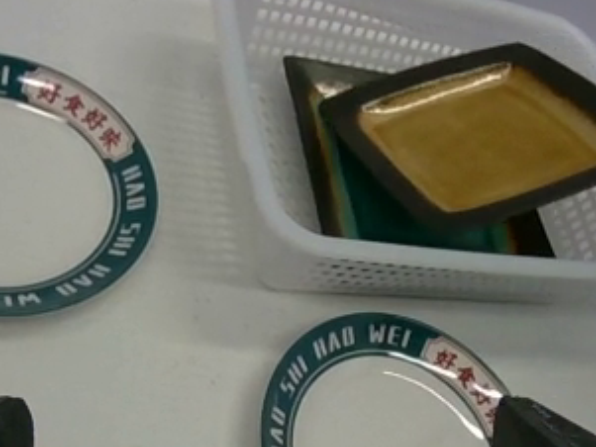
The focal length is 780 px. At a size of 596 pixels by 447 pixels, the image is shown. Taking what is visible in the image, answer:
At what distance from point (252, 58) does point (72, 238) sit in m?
0.215

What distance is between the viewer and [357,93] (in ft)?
1.925

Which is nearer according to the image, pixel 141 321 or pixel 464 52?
pixel 141 321

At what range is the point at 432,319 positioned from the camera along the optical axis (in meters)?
0.556

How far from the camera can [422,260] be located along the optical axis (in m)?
0.462

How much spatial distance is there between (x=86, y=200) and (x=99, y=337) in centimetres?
9.5

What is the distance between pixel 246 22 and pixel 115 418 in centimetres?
30.5

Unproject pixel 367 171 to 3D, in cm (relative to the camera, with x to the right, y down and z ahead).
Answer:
(4.9, -3.6, 55.6)

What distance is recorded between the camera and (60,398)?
0.416 meters

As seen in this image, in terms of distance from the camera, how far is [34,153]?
50.1 centimetres

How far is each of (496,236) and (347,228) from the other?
144 millimetres

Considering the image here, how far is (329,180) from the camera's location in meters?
0.558

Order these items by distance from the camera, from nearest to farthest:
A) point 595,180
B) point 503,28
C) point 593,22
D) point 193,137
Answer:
point 595,180
point 193,137
point 503,28
point 593,22

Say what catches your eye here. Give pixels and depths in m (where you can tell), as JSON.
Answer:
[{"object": "white plastic bin", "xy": [246, 20]}, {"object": "amber square plate", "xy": [484, 137], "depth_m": 0.564}]

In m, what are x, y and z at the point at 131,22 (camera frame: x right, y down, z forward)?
(-0.128, -0.152, 0.615)

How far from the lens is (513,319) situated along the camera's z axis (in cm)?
58.8

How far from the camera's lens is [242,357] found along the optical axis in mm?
477

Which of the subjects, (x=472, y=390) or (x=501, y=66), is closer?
(x=472, y=390)
